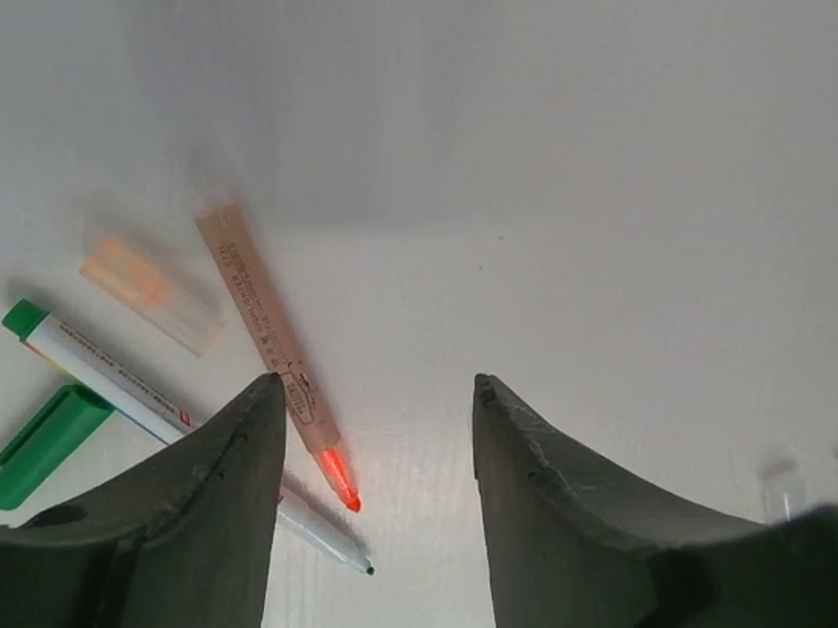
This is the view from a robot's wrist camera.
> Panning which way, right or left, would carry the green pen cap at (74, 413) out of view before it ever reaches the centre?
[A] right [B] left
A
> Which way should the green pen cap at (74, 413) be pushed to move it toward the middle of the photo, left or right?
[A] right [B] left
A
